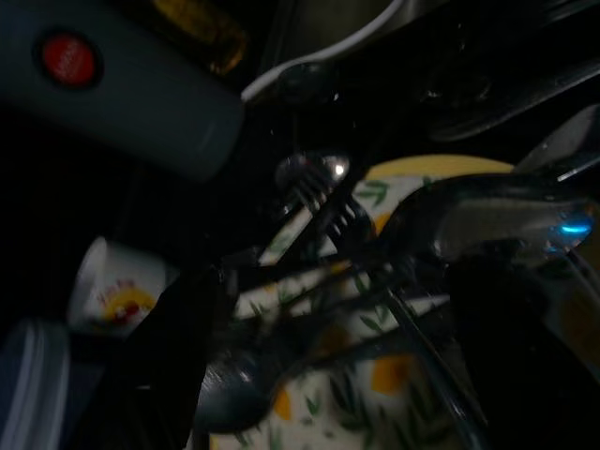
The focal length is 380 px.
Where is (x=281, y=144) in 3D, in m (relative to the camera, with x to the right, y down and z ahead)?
(-0.020, -0.067, 0.329)

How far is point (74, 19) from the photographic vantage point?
0.937ft

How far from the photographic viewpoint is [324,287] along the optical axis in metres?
0.178

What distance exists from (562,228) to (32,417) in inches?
10.61

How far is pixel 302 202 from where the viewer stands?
0.239 metres

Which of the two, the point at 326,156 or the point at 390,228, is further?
the point at 326,156

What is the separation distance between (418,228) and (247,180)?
0.257 m

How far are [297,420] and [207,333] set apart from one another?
11.1 centimetres

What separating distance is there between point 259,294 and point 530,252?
152 millimetres

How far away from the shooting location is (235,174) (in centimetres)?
38.1

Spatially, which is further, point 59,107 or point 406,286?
point 59,107

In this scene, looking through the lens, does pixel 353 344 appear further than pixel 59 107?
No

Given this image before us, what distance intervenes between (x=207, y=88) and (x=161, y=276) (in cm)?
18.1

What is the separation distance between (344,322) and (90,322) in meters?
0.238

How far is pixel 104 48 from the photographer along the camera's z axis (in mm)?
300

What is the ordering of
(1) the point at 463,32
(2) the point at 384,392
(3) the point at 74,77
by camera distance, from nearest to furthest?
(2) the point at 384,392
(1) the point at 463,32
(3) the point at 74,77

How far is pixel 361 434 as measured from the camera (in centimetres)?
15.7

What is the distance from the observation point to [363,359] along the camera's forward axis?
165mm

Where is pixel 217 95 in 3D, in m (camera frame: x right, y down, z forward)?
(-0.085, -0.124, 0.372)

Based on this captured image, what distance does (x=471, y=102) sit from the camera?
0.194 metres

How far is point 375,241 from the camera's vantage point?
0.151 metres

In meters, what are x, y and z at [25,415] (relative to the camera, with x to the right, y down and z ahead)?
(-0.155, 0.107, 0.211)

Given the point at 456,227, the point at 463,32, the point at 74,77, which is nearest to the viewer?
the point at 456,227
